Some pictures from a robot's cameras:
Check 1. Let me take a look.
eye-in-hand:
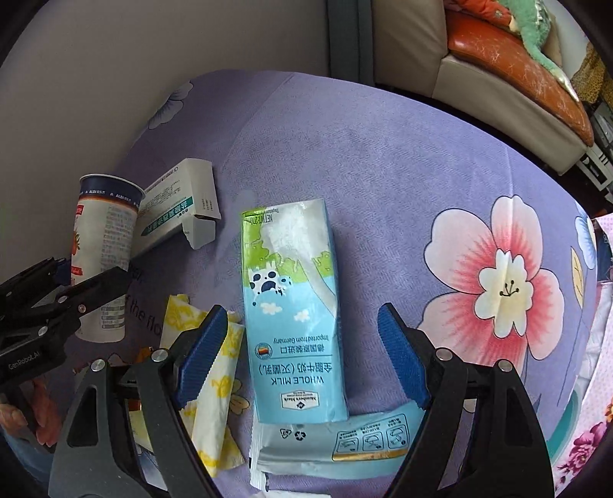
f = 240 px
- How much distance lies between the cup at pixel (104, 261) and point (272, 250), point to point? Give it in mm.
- 111 millimeters
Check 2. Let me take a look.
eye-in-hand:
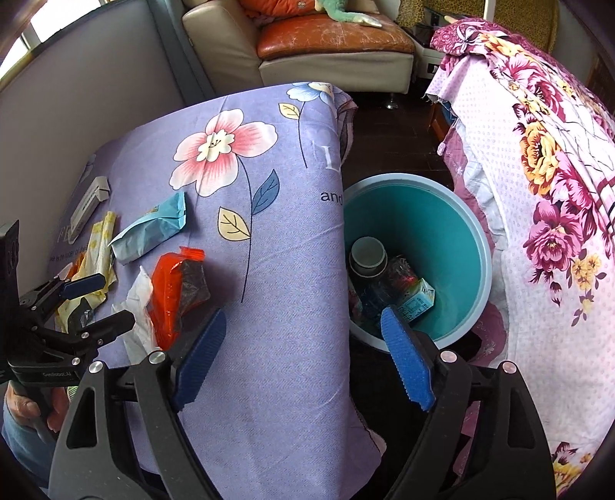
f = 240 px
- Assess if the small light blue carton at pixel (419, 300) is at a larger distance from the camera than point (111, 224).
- yes
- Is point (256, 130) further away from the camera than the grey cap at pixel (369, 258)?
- no
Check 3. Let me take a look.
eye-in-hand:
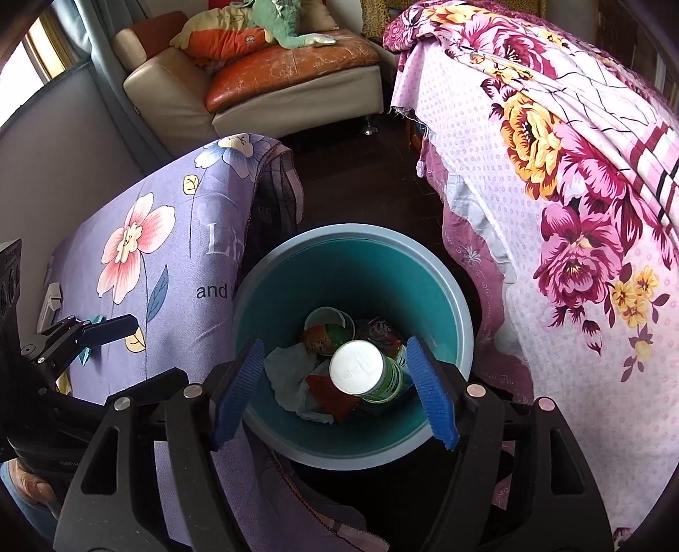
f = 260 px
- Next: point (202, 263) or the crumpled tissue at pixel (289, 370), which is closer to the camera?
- point (202, 263)
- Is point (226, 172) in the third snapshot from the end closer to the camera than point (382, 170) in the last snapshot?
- yes
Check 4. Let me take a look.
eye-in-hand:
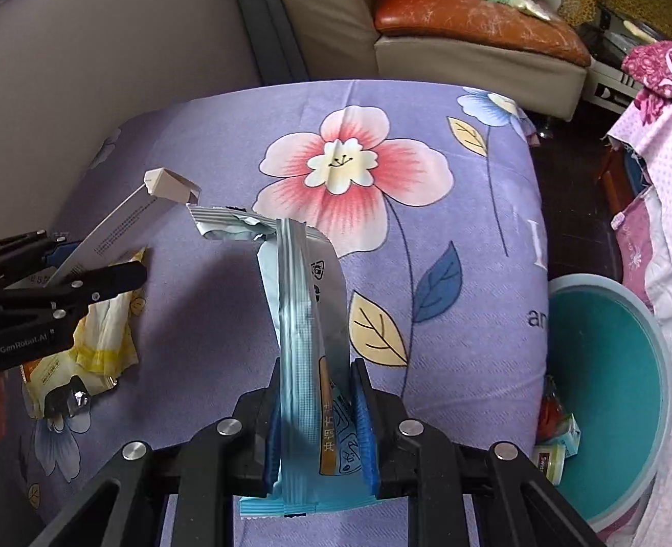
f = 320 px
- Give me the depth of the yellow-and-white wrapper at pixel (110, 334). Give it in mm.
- 204 millimeters
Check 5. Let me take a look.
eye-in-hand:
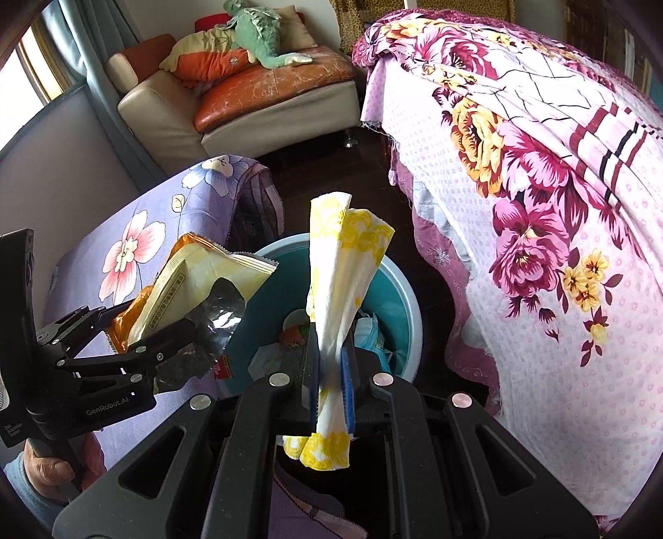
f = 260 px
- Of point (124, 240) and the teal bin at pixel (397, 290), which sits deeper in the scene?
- point (124, 240)
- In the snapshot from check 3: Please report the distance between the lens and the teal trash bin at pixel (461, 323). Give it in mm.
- 207 millimeters
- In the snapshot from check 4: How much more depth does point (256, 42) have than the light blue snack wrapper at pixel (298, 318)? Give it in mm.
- 649 millimeters
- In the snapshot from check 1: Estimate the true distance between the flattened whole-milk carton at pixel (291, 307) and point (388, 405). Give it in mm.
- 96 millimeters
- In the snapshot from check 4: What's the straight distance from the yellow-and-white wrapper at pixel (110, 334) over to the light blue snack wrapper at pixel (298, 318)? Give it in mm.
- 203 millimeters
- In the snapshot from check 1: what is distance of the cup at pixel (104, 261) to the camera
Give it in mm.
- 109 millimeters
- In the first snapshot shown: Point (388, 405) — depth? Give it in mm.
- 121 millimeters
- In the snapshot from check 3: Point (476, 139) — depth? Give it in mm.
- 283 millimeters
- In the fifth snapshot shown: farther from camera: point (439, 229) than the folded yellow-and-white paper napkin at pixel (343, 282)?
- yes
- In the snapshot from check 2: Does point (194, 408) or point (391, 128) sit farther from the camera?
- point (391, 128)
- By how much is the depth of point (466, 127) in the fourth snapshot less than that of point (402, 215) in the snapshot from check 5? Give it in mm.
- 586 millimeters
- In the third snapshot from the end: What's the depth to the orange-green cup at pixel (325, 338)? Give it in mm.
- 349 millimeters
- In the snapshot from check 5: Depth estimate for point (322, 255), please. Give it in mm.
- 117 millimeters
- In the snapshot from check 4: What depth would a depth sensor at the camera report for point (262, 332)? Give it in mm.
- 202 millimeters
